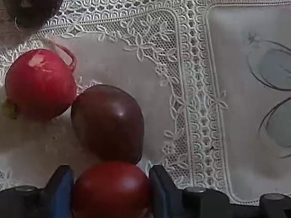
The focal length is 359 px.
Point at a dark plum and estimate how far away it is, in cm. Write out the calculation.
Position in the image: (108, 122)
Endpoints: (70, 118), (144, 126)
Size in pixels = √((144 − 70)² + (126 − 118)²) = 74 px
True size ≈ 3.6 cm
Depth = focal length × true size / size in pixels = 359 × 3.6 / 74 = 17.5 cm
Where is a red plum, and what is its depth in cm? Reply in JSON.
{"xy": [111, 195], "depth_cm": 12.7}
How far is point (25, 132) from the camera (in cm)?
19.3
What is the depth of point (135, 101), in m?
0.18
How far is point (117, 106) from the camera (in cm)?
16.9
